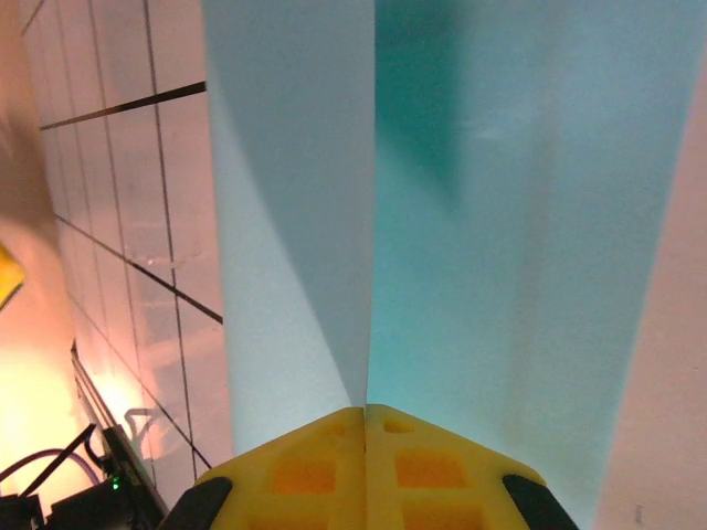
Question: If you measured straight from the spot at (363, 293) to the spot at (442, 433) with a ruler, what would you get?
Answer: Estimated: 5.0 cm.

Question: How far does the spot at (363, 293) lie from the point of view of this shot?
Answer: I'd estimate 11.9 cm.

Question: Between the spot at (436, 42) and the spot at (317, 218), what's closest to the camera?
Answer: The nearer one is the spot at (436, 42).

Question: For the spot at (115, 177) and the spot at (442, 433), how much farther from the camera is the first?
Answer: 21.8 cm behind.

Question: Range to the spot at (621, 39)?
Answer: I'd estimate 6.6 cm.

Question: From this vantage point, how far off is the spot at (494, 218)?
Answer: Close to 8.8 cm.

